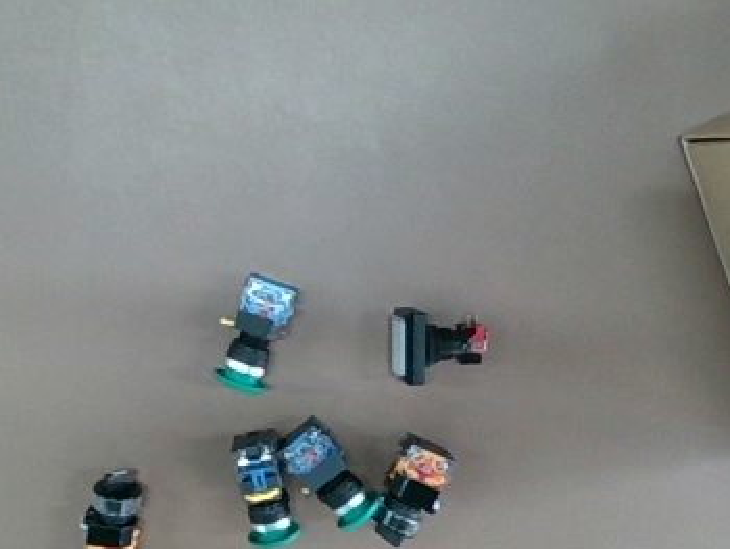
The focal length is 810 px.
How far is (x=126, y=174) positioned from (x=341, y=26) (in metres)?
0.174

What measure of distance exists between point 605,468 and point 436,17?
13.41 inches

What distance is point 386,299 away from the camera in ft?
1.873

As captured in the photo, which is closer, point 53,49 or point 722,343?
point 53,49

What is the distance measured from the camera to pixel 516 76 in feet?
1.843

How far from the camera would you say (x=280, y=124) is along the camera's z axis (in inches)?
21.67

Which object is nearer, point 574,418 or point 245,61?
point 245,61

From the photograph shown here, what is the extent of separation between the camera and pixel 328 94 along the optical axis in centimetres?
55.1

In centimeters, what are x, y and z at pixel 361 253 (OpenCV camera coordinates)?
(-0.3, -1.4, 56.6)

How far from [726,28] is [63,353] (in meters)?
0.503

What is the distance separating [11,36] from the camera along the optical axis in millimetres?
528

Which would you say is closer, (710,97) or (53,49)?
(53,49)

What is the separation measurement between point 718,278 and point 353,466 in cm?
28.9

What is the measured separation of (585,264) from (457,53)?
0.169m

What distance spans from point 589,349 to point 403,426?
0.468ft

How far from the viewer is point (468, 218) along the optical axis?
1.869 ft

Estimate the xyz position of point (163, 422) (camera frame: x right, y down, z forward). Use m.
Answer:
(-0.145, 0.107, 0.566)

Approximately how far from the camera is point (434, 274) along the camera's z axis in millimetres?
572

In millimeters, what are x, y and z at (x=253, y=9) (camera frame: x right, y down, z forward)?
(-75, -174, 541)

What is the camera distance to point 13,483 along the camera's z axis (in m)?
0.561

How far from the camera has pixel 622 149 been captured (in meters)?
0.574
